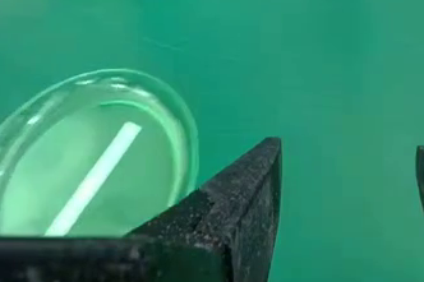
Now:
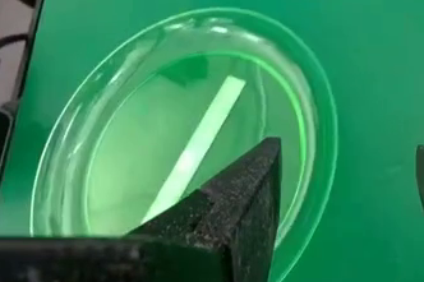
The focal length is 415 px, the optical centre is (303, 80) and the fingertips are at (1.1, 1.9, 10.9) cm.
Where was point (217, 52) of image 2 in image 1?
[117, 105]
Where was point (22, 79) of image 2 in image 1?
out of view
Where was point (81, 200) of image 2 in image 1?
out of view
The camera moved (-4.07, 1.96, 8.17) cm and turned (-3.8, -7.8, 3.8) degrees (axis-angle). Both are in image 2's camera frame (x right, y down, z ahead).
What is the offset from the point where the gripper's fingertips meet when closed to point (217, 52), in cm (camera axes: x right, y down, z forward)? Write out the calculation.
In image 1: (117, 105)
Lens distortion: small
Without the rotation = (117, 105) rotated by (3.8, 7.8, -3.8) degrees = (183, 87)
Disparity in y = 87 − 52 = 35 px
Pixels from centre = 87 − 80 = 7 px
Depth = (focal length × move down − pixels from centre × move ahead) ÷ disparity = (415 × 1.96 − 7 × 8.17) ÷ 35 = (813.4 − 57.19) ÷ 35 = 756.21 ÷ 35 = 21.6 cm
Right of the camera = (x − centre x) × depth ÷ focal length = (217 − 303) × 21.6 ÷ 415 = -4.5 cm
Down from the camera = (y − centre y) × depth ÷ focal length = (52 − 80) × 21.6 ÷ 415 = -1.5 cm
Offset = (right, down, depth) − fingertips = (-4.5, -1.5, 21.6) − (1.1, 1.9, 10.9) = (-5.6, -3.4, 10.7) cm
Between the fingers? no
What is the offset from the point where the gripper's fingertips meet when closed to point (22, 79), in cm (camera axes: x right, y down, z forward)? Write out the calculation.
In image 1: out of view, so can't triangulate
Depth by eye ≈ 25.8 cm
Right of the camera = (x − centre x) × depth ÷ focal length = (22 − 303) × 25.8 ÷ 415 = -17.5 cm
Down from the camera = (y − centre y) × depth ÷ focal length = (79 − 80) × 25.8 ÷ 415 = -0.1 cm
Offset = (right, down, depth) − fingertips = (-17.5, -0.1, 25.8) − (1.1, 1.9, 10.9) = (-18.6, -2.0, 14.9) cm
Between the fingers? no
